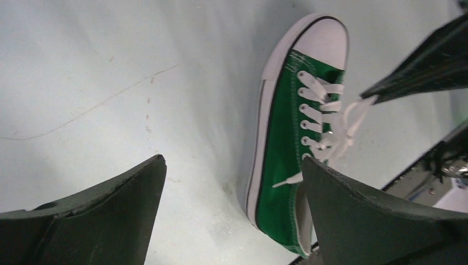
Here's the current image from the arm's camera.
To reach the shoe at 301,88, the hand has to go right.
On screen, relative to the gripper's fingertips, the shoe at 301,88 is higher.
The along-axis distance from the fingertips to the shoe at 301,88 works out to 11.1 cm.
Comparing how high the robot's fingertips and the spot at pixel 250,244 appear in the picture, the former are higher.
